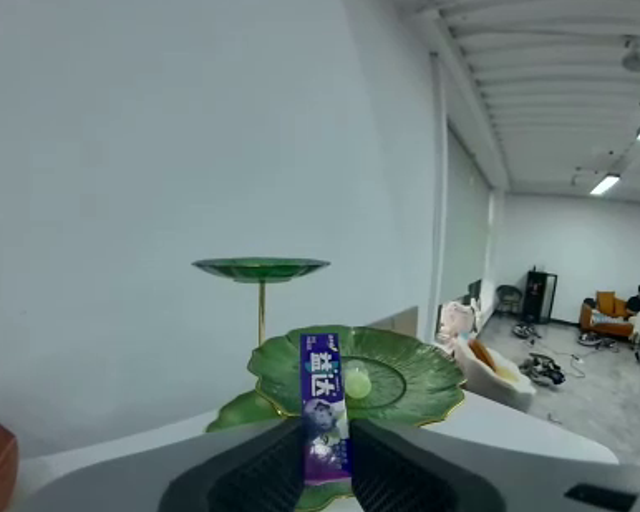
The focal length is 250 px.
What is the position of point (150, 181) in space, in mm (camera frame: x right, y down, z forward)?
(-320, -150, 426)

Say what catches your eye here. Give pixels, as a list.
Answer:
- dish (375, 381)

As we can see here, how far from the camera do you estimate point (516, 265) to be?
4184mm

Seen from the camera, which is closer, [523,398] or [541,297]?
[523,398]

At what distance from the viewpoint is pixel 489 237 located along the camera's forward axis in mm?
4065

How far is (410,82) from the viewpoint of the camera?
1.211m

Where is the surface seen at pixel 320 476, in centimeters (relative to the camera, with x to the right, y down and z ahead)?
(0.0, 9.6, 8.4)

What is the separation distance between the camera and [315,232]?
754 millimetres

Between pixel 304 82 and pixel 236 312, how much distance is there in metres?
0.677

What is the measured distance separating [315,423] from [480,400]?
19.27 inches

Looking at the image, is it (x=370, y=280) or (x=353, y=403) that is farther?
(x=370, y=280)

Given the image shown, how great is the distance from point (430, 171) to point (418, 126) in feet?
0.896

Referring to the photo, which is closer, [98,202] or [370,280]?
[98,202]

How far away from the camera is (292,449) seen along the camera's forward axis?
0.082m

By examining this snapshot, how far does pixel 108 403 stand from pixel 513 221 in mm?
5804

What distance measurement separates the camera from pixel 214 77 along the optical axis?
49.7 cm

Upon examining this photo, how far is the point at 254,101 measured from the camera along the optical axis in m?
0.577

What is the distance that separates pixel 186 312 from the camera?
48.4cm
